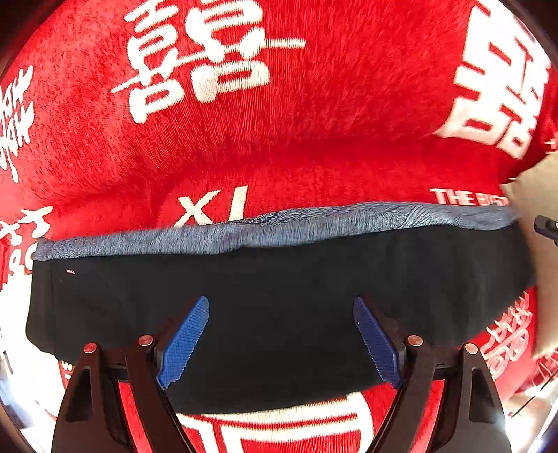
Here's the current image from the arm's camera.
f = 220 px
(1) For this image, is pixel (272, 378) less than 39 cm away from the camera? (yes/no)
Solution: yes
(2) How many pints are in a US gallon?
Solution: Eight pints
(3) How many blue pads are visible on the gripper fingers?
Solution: Two
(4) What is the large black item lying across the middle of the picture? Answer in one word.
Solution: Pants
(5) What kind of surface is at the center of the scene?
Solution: It is a red cloth with large white characters on it.
